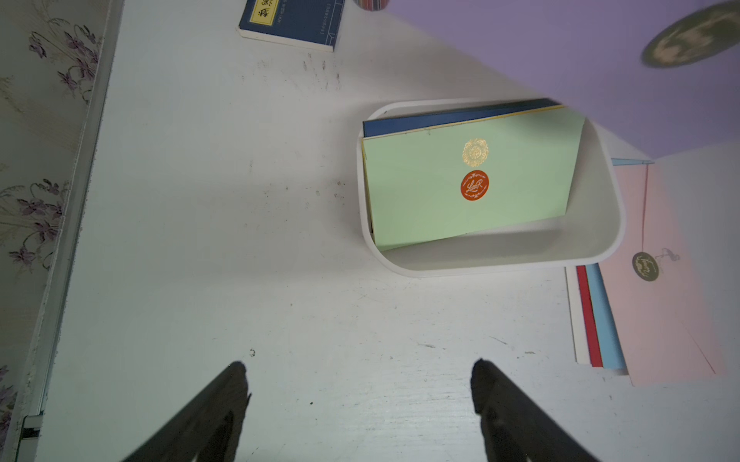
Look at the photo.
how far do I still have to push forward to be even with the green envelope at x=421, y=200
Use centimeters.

I'd say 17.6 cm.

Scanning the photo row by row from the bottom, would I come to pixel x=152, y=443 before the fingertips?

Yes.

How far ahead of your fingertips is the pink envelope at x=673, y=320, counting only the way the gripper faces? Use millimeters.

142 mm in the pointing direction.

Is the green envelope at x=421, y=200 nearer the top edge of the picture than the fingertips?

Yes.

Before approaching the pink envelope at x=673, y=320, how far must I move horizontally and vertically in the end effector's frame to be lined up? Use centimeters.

It's 32.8 cm to the right and 11.9 cm down.

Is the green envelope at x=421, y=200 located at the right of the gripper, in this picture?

yes

